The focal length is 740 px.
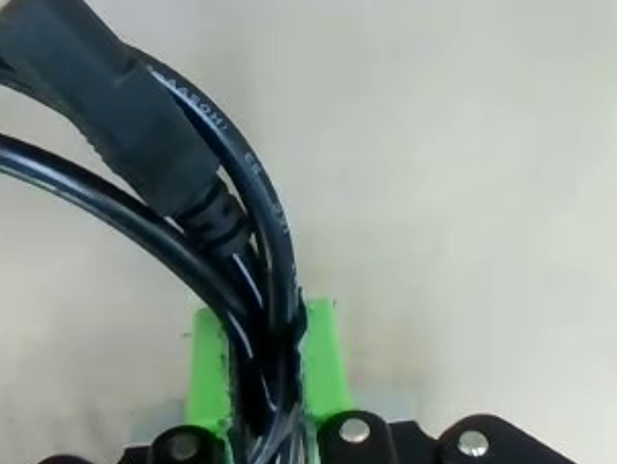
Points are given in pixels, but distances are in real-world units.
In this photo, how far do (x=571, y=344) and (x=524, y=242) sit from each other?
0.056 meters

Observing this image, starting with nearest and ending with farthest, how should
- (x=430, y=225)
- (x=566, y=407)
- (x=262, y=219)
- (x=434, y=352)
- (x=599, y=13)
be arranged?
(x=262, y=219)
(x=599, y=13)
(x=430, y=225)
(x=434, y=352)
(x=566, y=407)

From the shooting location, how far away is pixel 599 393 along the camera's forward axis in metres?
0.300

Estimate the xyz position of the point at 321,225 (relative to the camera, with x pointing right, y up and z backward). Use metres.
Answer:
(0.004, 0.002, -0.247)

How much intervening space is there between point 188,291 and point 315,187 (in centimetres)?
5.7

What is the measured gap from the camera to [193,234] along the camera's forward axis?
12.7 cm

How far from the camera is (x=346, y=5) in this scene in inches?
8.42

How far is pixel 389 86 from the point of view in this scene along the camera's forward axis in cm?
22.8

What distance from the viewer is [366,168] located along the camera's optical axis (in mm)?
239

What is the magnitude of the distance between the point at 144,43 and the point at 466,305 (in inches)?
5.80

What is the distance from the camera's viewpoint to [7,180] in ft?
0.745

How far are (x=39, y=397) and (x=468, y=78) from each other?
0.640 feet

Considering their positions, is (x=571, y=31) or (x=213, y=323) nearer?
(x=213, y=323)

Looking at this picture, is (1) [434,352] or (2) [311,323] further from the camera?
(1) [434,352]

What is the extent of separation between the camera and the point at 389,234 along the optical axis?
252 millimetres

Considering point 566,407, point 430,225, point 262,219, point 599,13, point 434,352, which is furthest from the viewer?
point 566,407

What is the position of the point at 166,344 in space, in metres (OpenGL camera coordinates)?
(-0.051, -0.041, -0.263)

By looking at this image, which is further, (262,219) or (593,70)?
(593,70)

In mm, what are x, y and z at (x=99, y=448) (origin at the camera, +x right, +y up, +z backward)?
(-83, -88, -283)

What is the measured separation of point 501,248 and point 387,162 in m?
0.056

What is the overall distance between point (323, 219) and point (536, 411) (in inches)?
5.24

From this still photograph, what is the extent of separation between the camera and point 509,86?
0.232m

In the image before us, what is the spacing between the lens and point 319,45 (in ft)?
0.719
